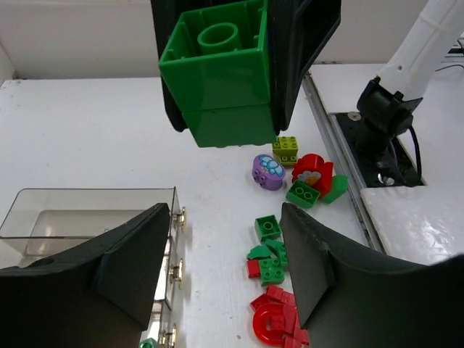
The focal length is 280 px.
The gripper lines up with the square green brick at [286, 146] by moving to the right.
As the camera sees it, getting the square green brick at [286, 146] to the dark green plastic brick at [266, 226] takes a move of 43mm left, 132mm down and 67mm back.
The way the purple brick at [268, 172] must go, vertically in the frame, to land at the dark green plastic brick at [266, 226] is down.
